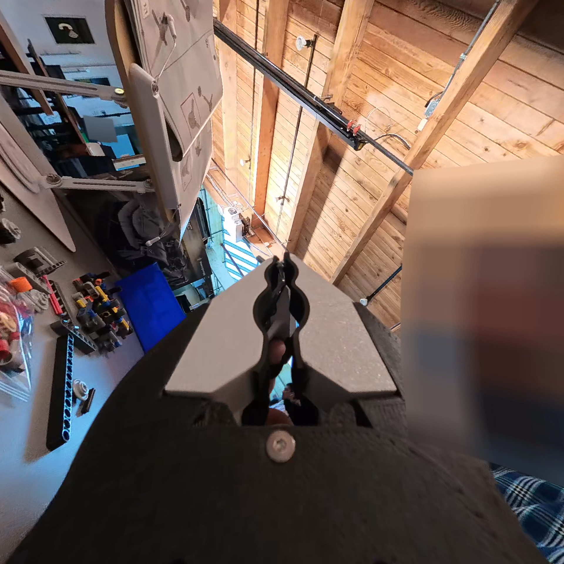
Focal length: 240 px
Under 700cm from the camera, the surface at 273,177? Yes.
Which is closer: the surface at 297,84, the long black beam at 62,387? The long black beam at 62,387.
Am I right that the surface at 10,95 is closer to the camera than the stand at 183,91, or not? No.
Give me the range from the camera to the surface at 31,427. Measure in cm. 13.1cm.
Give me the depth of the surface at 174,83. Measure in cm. 31.0cm.
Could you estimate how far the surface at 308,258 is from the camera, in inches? 190.9in.
